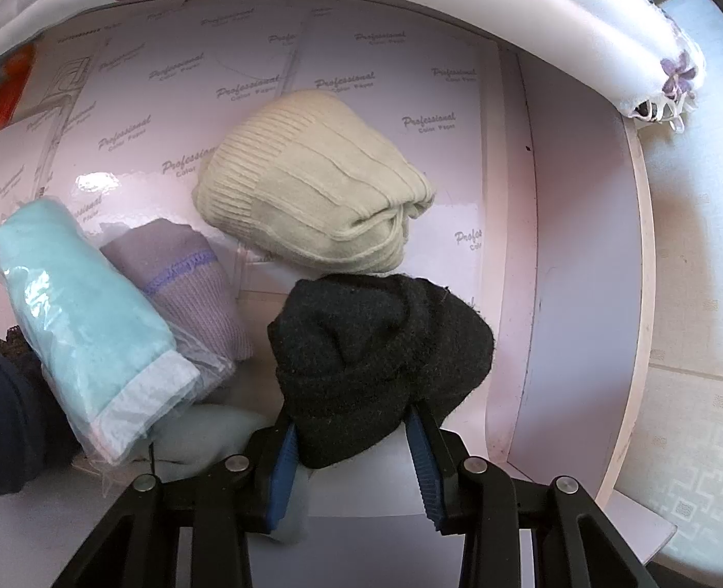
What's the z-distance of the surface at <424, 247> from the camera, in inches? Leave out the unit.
6.4
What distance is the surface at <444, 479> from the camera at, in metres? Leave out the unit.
0.063
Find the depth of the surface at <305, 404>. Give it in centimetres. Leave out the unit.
9.0
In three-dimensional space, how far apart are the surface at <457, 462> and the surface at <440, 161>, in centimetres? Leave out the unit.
15.2
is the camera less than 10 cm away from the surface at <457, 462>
yes
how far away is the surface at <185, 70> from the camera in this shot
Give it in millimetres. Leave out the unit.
147
